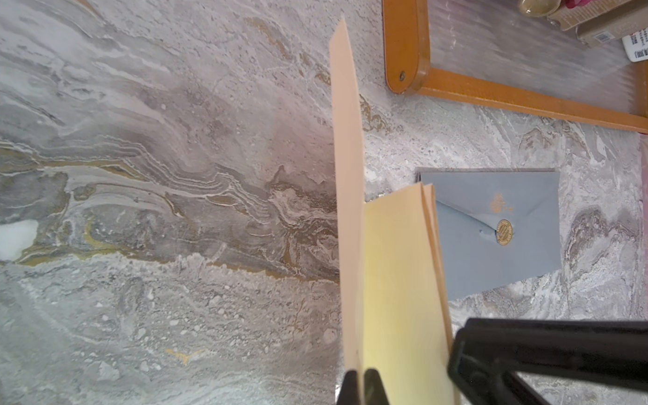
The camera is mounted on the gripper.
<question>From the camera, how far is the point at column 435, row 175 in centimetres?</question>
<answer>26.3 centimetres</answer>
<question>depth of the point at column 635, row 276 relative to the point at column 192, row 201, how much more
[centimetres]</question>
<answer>23.9 centimetres</answer>
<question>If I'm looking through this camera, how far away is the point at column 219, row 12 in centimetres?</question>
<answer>20.1 centimetres</answer>
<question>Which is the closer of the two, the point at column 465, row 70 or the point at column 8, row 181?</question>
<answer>The point at column 8, row 181</answer>
